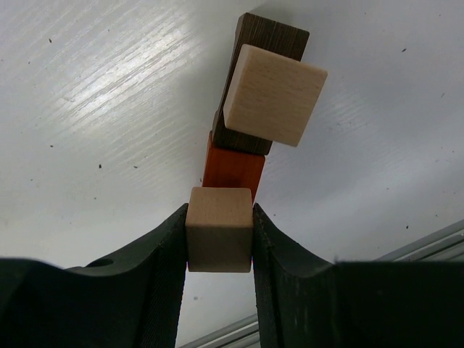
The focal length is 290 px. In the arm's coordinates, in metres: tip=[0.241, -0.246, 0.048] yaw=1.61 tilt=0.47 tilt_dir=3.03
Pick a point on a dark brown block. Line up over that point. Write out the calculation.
Dark brown block: at (274, 36)
Spot straight below the gripper: (220, 208)
Gap right in the image ≈ 0.025 m
Gap up in the image ≈ 0.081 m
Image right, in the arm's axes = (cos(yaw), sin(yaw)) = (cos(1.61), sin(1.61)) = (-0.039, 0.999)
Image up, in the arm's axes = (-sin(yaw), cos(yaw)) = (-0.999, -0.039)
Move = gap right × image right + gap up × image up = 0.025 × (-0.039, 0.999) + 0.081 × (-0.999, -0.039) = (-0.082, 0.022) m
New position = tip + move = (0.241, -0.246) + (-0.082, 0.022) = (0.159, -0.224) m
Length of the move = √((-0.082)² + 0.022²) = 0.085 m
Lined up to begin with (within 0.02 m)? 0.085 ≥ 0.02, so no
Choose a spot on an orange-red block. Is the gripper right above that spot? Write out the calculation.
Orange-red block: at (229, 168)
Spot straight below the gripper: (220, 208)
Gap right in the image ≈ 0.006 m
Gap up in the image ≈ 0.019 m
Image right, in the arm's axes = (cos(yaw), sin(yaw)) = (cos(1.61), sin(1.61)) = (-0.039, 0.999)
Image up, in the arm's axes = (-sin(yaw), cos(yaw)) = (-0.999, -0.039)
Move = gap right × image right + gap up × image up = 0.006 × (-0.039, 0.999) + 0.019 × (-0.999, -0.039) = (-0.019, 0.005) m
New position = tip + move = (0.241, -0.246) + (-0.019, 0.005) = (0.222, -0.241) m
Length of the move = √((-0.019)² + 0.005²) = 0.01965 m
Lined up (within 0.02 m)? 0.01965 < 0.02, so yes
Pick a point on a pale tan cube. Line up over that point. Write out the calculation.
Pale tan cube: at (274, 90)
Spot straight below the gripper: (220, 208)
Gap right in the image ≈ 0.020 m
Gap up in the image ≈ 0.062 m
Image right, in the arm's axes = (cos(yaw), sin(yaw)) = (cos(1.61), sin(1.61)) = (-0.039, 0.999)
Image up, in the arm's axes = (-sin(yaw), cos(yaw)) = (-0.999, -0.039)
Move = gap right × image right + gap up × image up = 0.020 × (-0.039, 0.999) + 0.062 × (-0.999, -0.039) = (-0.063, 0.018) m
New position = tip + move = (0.241, -0.246) + (-0.063, 0.018) = (0.178, -0.228) m
Length of the move = √((-0.063)² + 0.018²) = 0.066 m
Lined up to begin with (within 0.02 m)? 0.066 ≥ 0.02, so no
